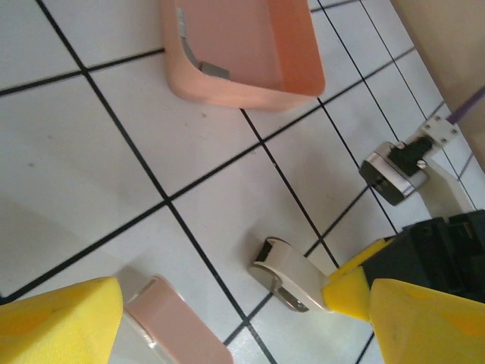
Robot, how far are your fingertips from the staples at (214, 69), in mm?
Approximately 196 millimetres.
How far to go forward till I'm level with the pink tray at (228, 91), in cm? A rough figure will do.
Approximately 15 centimetres.
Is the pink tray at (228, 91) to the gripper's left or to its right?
Left.
